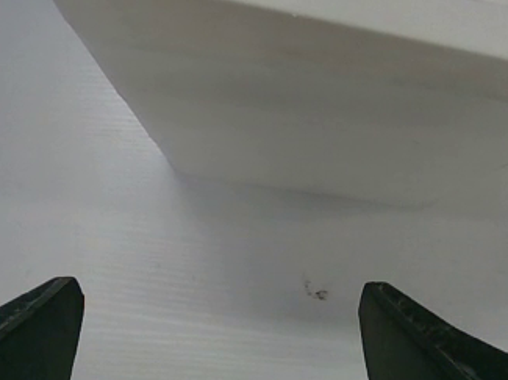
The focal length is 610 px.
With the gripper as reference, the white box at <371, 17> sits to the right.
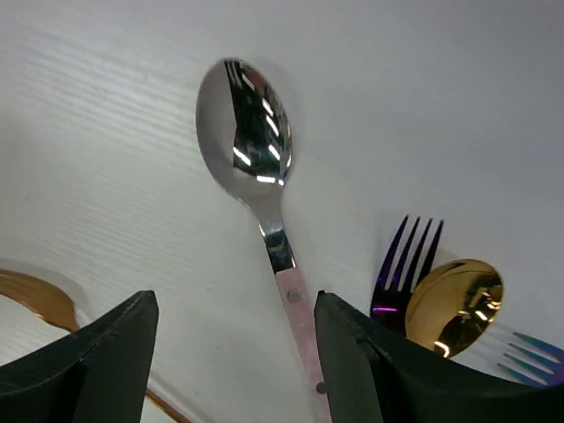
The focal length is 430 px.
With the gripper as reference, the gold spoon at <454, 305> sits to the right.
